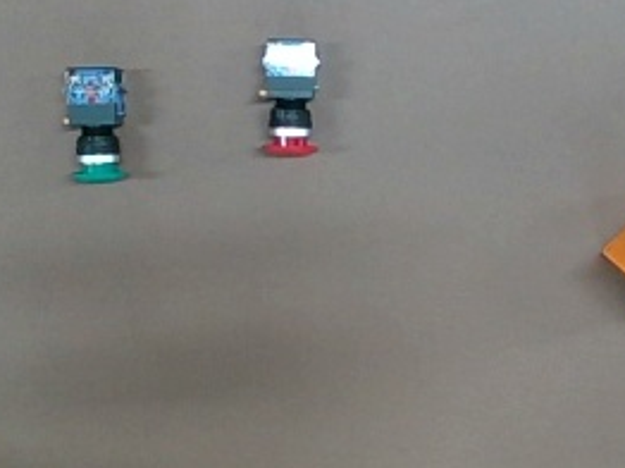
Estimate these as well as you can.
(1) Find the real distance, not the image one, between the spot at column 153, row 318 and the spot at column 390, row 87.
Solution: About 0.240 m
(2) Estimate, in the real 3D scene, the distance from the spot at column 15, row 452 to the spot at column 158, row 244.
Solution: About 0.194 m
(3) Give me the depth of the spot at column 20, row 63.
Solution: About 0.656 m
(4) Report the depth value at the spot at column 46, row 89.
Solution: About 0.658 m
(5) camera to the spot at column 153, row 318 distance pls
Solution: About 0.686 m
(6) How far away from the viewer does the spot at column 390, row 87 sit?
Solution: About 0.643 m
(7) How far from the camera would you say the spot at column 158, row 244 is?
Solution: About 0.675 m
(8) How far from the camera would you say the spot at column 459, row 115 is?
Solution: About 0.644 m
